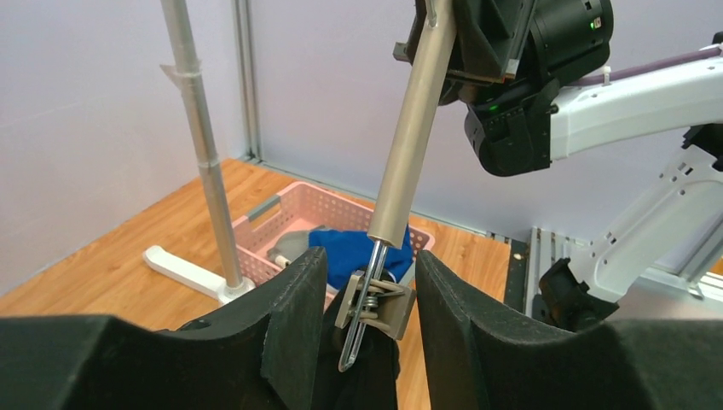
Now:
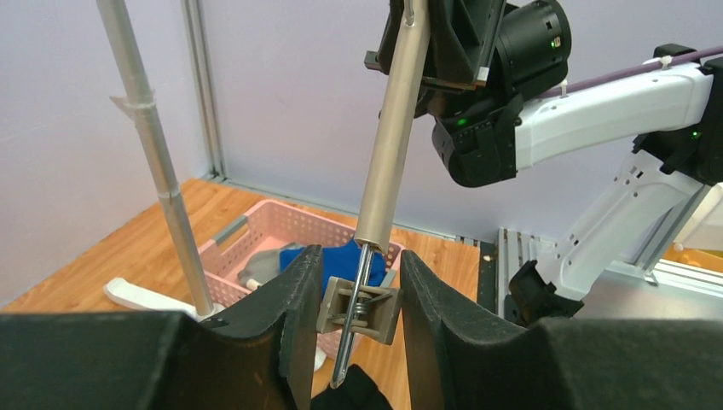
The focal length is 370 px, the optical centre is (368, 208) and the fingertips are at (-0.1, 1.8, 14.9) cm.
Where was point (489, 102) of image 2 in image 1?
[523, 88]
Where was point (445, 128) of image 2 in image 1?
[476, 115]
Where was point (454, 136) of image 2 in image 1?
[485, 123]
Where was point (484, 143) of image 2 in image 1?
[516, 130]
